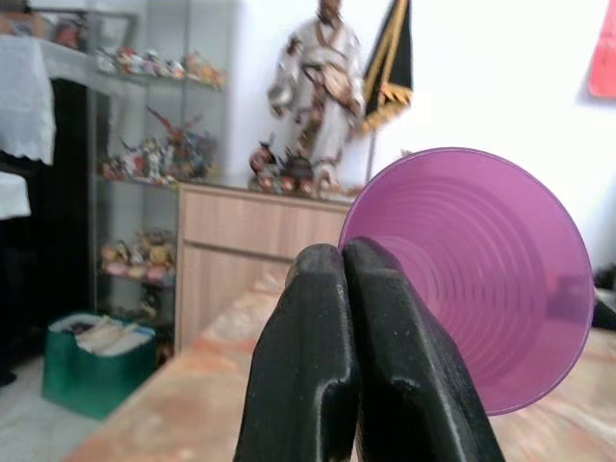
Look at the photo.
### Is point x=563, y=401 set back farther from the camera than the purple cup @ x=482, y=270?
yes

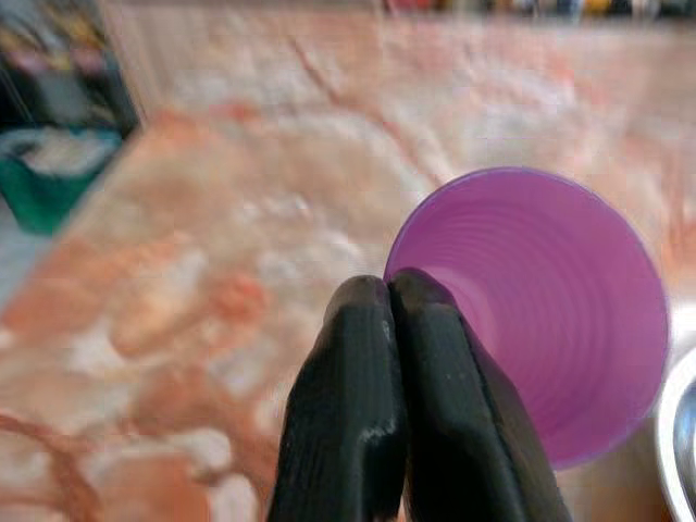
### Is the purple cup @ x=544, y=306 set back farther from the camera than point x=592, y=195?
yes

